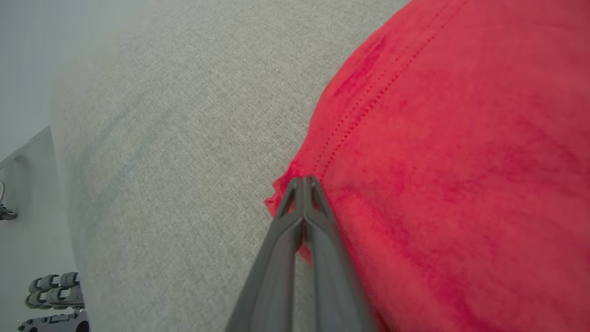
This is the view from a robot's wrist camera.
Where along the depth axis is point (238, 75), counting from the camera? In mm, please.
167 millimeters
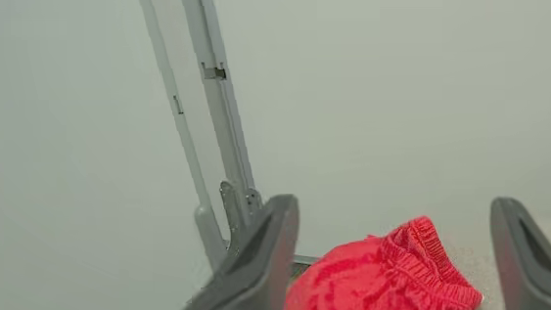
Where along the depth axis is point (336, 270), counting from the camera? In mm, please.
434 millimeters
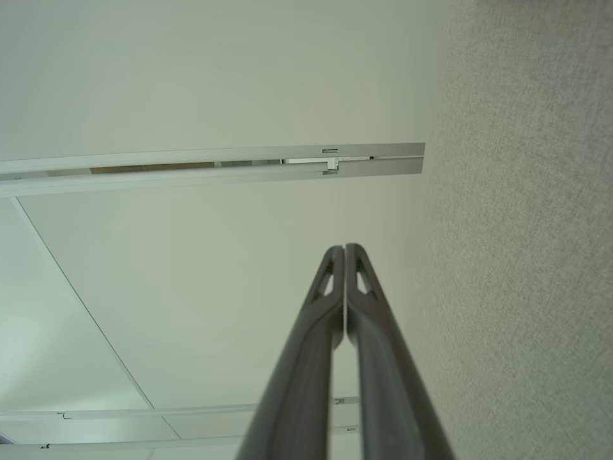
Where along the depth axis is point (566, 386), counting from the camera? In mm, please.
157 millimeters
